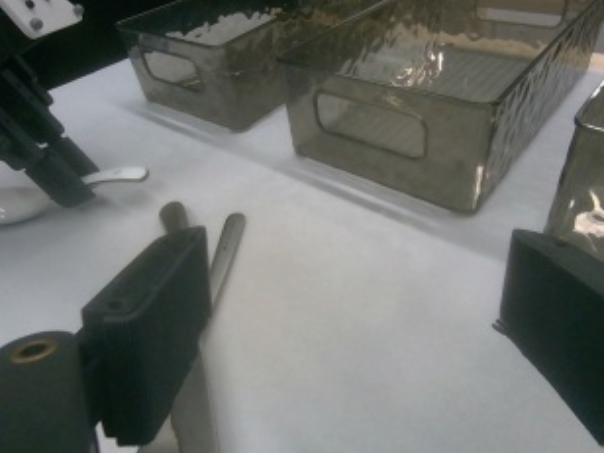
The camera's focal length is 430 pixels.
Looking at the spot at [269, 250] and the spot at [389, 379], what sits nearer the lens is the spot at [389, 379].
Compared with the spot at [187, 414], the spot at [561, 159] is farther from the lens by 105 millimetres.
The z-distance from the camera to the spot at [0, 324] is 247 millimetres.
The range from the camera to the spot at [89, 199] is 310 millimetres.
The camera sees the spot at [255, 373] at a depth of 204 millimetres.
The real-world distance between the spot at [255, 373] and the spot at [0, 324] is approximately 156 millimetres.
